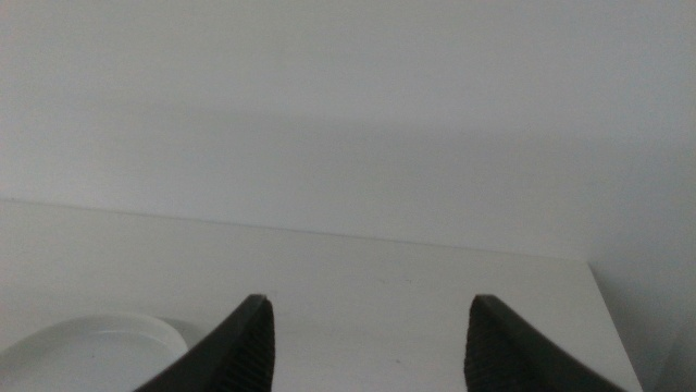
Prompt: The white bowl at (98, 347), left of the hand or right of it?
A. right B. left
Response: B

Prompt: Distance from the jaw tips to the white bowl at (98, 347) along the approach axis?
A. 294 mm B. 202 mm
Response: A

